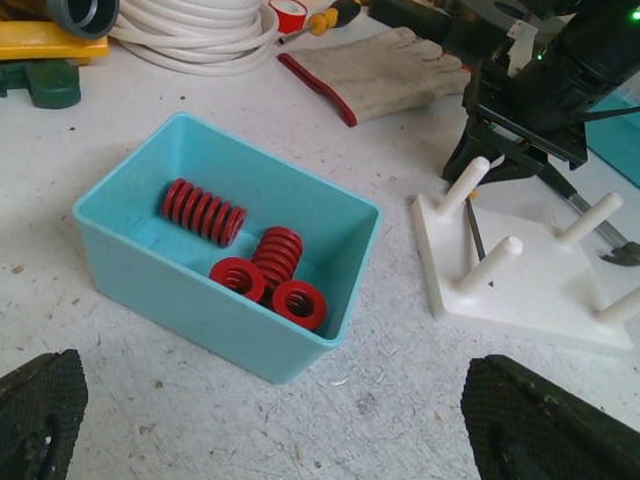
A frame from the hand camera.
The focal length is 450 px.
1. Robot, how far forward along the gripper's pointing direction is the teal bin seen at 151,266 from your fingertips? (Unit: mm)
About 115mm, forward only.
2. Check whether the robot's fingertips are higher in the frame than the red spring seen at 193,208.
No.
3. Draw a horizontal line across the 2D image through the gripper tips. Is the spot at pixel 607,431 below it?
Yes.
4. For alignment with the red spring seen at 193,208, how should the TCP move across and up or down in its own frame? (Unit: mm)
Shift 58mm left and 48mm down.
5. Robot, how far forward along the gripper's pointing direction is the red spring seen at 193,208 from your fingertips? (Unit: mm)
About 200mm, forward only.
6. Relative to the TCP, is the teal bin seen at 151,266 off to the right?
No
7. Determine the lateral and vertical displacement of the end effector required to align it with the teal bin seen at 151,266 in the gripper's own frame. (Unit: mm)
You'd move 62mm left and 41mm down.
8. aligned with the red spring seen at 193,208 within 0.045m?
No
